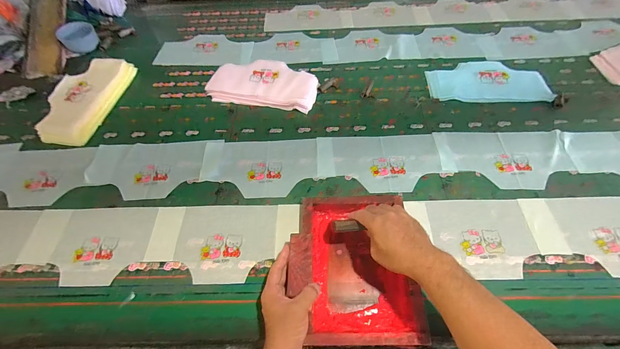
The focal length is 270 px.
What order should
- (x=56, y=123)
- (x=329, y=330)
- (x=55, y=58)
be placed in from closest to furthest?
(x=329, y=330) < (x=56, y=123) < (x=55, y=58)

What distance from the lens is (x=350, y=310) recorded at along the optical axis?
0.493 m

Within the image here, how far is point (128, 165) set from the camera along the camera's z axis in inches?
27.40

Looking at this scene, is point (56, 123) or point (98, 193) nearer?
point (98, 193)

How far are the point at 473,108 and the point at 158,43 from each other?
1.082 metres

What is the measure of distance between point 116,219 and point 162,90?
44.1cm

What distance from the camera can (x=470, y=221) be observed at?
0.580 metres

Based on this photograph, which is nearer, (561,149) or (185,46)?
(561,149)

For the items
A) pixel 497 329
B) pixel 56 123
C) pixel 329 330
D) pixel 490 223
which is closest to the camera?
pixel 497 329

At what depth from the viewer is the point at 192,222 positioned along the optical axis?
59.8 cm

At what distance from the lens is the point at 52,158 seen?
0.715m

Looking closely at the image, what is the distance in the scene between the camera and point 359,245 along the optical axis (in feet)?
1.816

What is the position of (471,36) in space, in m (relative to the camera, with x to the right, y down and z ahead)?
(0.556, -0.475, 0.930)

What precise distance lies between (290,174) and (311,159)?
0.065m

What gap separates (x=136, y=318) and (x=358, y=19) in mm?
1135

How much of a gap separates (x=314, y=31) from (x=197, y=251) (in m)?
0.861

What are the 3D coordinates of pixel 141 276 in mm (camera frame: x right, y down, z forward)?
(-342, 207, 546)

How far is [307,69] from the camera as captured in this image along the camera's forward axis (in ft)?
2.879

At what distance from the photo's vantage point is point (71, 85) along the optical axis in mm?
821

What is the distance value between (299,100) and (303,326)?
1.878 feet

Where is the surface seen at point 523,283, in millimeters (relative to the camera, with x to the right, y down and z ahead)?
(407, 208, 516)

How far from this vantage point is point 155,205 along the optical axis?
2.111 ft

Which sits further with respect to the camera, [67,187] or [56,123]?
[56,123]
